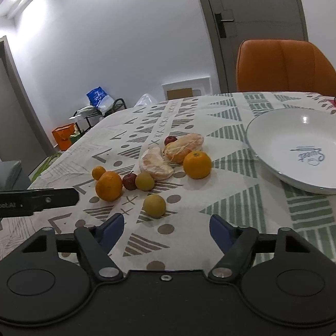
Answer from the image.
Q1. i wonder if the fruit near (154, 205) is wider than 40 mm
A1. no

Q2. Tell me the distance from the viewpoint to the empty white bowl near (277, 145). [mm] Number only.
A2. 262

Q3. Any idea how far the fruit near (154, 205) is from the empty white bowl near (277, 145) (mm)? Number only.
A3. 206

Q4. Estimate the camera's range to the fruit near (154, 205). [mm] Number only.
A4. 221

